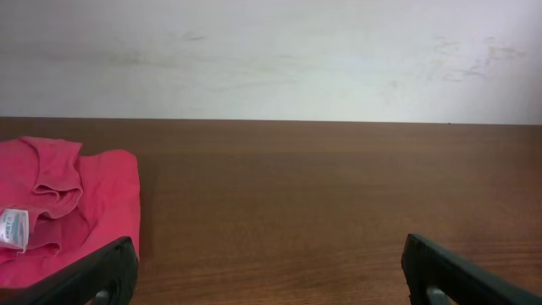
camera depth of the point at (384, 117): 68cm.
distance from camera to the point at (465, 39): 62cm.
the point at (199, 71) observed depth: 56cm.
